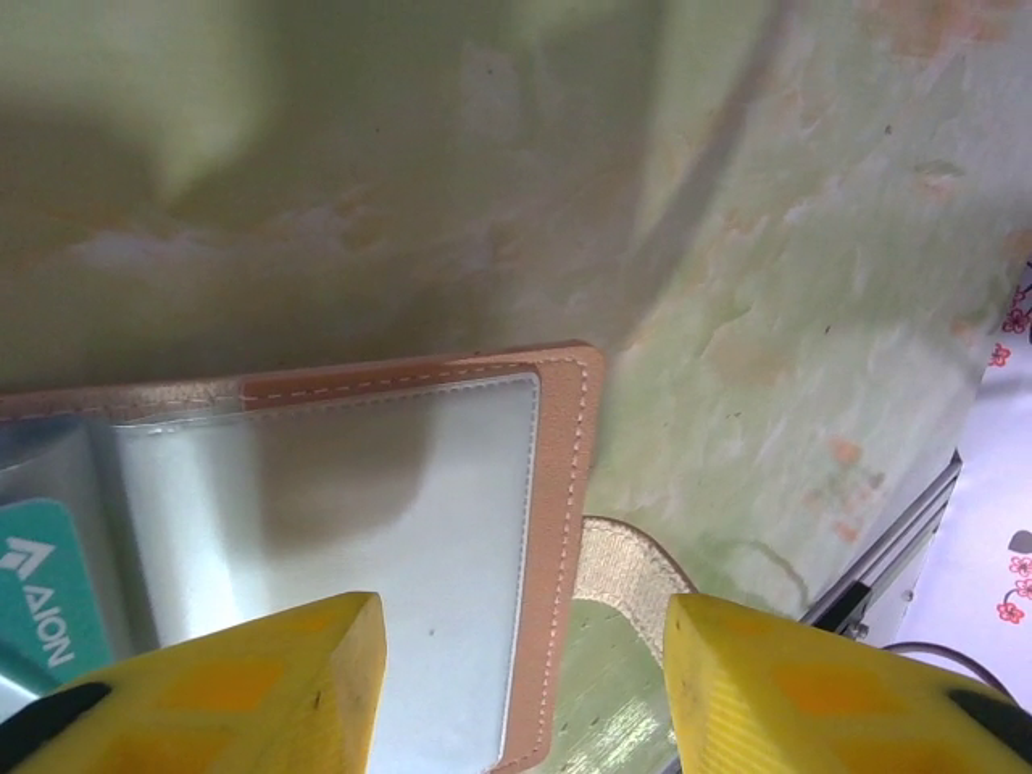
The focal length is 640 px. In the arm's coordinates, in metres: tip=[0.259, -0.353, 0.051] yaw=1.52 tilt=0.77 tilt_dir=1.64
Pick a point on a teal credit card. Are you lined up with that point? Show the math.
Teal credit card: pixel (52, 628)
Going straight down, the gripper lands at: (452, 531)
Gap right in the picture ≈ -0.054 m
Gap up in the picture ≈ 0.010 m (measured parallel to the ground, though from here the point appears below the landing spot)
Picture right, in the arm's axes = (cos(yaw), sin(yaw)) = (cos(1.52), sin(1.52)) = (0.051, 0.999)
Picture up, in the arm's axes = (-sin(yaw), cos(yaw)) = (-0.999, 0.051)
Move = gap right × picture right + gap up × picture up = -0.054 × (0.051, 0.999) + 0.010 × (-0.999, 0.051) = (-0.013, -0.053) m
New position = tip + move = (0.259, -0.353) + (-0.013, -0.053) = (0.246, -0.406) m
Distance to move = √((-0.013)² + (-0.053)²) = 0.055 m
Lined up (within 0.02 m)? 0.055 ≥ 0.02, so no
